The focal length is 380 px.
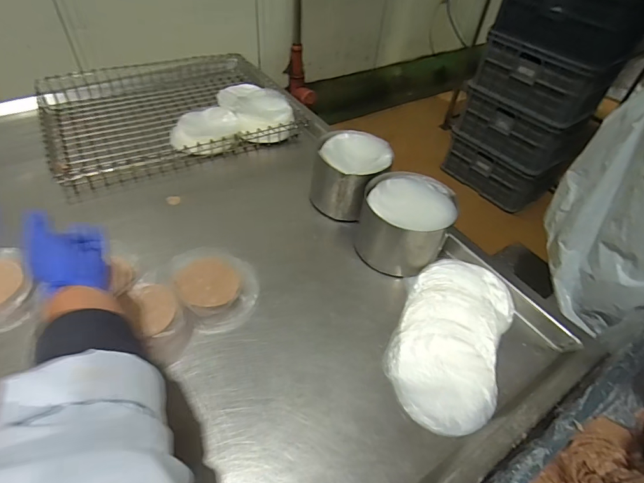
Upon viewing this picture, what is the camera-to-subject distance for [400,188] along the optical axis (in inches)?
24.07

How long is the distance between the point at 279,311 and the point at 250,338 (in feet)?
0.186

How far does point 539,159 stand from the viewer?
1.669m

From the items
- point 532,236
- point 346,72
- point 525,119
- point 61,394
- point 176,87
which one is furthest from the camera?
point 346,72

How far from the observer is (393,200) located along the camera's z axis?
0.596 metres

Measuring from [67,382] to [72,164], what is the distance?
2.045 ft

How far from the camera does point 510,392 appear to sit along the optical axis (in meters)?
0.486

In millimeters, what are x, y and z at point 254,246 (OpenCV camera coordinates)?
(-113, 8, 629)

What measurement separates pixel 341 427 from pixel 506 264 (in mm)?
1149

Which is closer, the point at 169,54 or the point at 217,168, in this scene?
the point at 217,168

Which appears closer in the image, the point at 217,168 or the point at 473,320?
the point at 473,320

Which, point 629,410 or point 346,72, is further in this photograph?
point 346,72

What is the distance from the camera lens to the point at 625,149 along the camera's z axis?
0.801 m

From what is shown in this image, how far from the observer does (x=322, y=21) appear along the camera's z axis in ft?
6.907

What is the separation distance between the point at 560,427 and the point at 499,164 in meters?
1.637

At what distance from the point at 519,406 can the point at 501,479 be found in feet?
0.336

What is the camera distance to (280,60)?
215.9 cm

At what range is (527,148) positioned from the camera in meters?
1.695

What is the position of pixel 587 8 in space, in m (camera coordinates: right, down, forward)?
(0.915, -0.802, 1.311)

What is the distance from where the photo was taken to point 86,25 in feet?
5.315

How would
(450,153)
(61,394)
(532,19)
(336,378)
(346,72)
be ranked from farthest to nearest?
(346,72)
(450,153)
(532,19)
(336,378)
(61,394)

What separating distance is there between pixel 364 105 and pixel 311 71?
1.699ft

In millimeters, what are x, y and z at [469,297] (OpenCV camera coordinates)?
(216, 83, 554)
